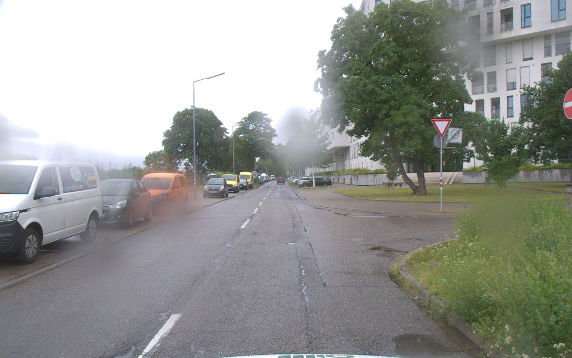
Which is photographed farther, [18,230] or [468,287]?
[18,230]

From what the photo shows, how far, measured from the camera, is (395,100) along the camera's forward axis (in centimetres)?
2867

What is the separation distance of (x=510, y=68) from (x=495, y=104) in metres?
6.01

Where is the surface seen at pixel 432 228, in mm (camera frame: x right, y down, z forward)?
(4077, 1424, 13794)

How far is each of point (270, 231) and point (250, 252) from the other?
3804 millimetres

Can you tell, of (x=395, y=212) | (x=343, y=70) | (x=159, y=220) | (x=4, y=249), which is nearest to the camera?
(x=4, y=249)

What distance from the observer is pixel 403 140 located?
30766 millimetres

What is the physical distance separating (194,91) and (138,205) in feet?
70.9

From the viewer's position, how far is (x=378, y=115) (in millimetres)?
29007

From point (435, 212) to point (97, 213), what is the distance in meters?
12.8

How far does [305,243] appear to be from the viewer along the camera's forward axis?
11454 millimetres

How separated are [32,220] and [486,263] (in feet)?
27.6

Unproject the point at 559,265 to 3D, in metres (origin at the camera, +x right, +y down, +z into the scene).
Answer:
(1.95, 0.62, 3.50)

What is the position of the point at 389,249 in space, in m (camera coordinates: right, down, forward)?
(2.10, 1.49, 10.23)

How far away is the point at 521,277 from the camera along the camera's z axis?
3.76 meters

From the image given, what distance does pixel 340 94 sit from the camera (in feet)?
94.8

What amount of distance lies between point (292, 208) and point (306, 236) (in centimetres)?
1181

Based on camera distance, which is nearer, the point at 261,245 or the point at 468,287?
the point at 468,287

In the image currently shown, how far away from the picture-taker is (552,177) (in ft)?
161

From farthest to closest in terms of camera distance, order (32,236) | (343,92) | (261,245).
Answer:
(343,92), (261,245), (32,236)

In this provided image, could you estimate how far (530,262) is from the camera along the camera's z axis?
4.18 metres

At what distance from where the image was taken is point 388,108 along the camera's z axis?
93.1 ft

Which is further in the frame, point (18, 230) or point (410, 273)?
point (18, 230)
